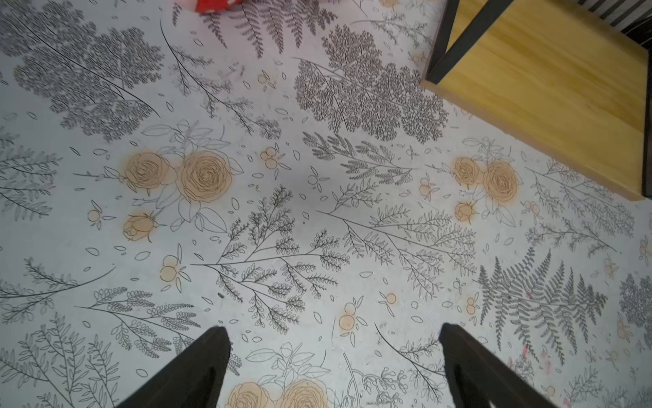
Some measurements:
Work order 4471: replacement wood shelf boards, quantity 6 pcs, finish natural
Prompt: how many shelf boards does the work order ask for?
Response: The work order asks for 6 pcs.

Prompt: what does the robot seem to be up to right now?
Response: Unclear, gripper is open and holding nothing

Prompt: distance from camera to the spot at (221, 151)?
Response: About 18.3 centimetres

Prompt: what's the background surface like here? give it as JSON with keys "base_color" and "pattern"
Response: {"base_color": "white", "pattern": "flowers and leafy sprigs"}

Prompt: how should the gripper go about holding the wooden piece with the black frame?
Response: Grip it firmly by a black frame bar or the board's edge, and avoid dragging it across the surface.

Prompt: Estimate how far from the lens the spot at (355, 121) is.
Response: About 21.0 centimetres

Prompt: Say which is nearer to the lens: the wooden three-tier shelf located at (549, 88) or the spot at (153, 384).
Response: The spot at (153, 384)

